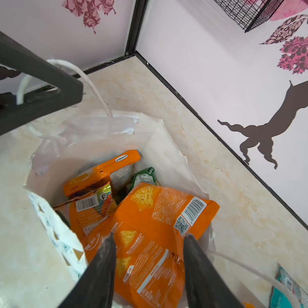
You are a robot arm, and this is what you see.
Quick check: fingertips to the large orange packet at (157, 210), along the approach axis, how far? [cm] 10.0 centimeters
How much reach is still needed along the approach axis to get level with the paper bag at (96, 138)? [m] 0.184 meters
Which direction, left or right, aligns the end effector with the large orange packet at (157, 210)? Right
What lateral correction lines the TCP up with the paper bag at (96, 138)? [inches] Left by 3.1 inches
